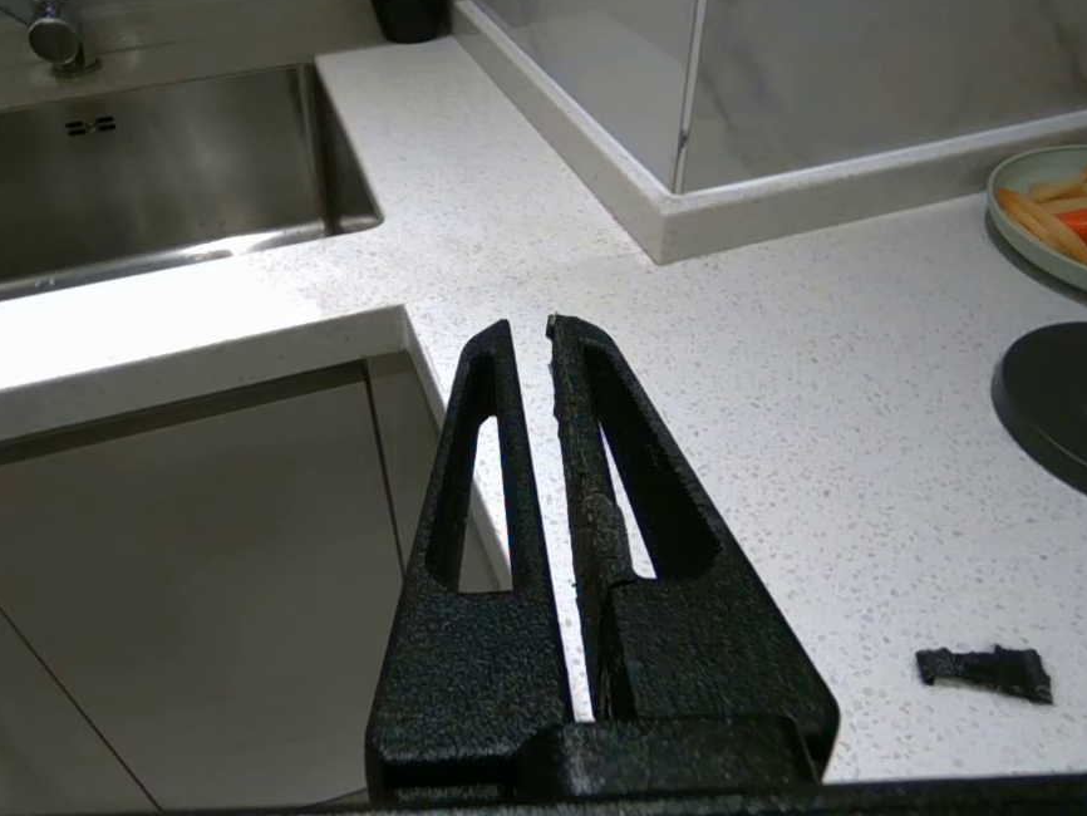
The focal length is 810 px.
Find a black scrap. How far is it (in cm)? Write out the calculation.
Position in the image: (1004, 669)
Edges: (916, 656), (1050, 679)
Span in the image = sqrt((1050 - 916)^2 + (679 - 656)^2) = 136 px
Physical span ≈ 5.3 cm
Distance = focal length * physical span / span in the image = 810 * 5.3 / 136 = 31.6 cm
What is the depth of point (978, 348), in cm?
49.1
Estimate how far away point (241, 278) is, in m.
0.577
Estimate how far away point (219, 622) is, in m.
0.723
